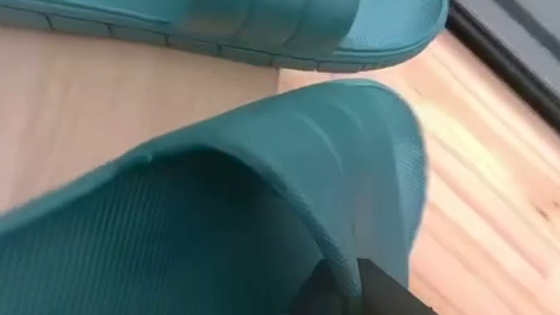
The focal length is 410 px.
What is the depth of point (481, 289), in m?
0.391
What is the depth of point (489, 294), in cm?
39.2
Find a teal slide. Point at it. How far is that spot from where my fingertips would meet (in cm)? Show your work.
Where the fingertips would meet: at (346, 273), depth: about 10.9 cm
Teal slide: at (313, 23), depth: about 19.2 cm
Ahead = object depth - fingertip depth = 19.2 - 10.9 = 8.3 cm
Right of the fingertips: about -0.7 cm
Down from the fingertips: about -10.4 cm
Distance = sqrt(ahead^2 + right^2 + down^2) = sqrt(8.3^2 + (-0.7)^2 + (-10.4)^2) = 13.3 cm
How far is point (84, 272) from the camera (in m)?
0.119
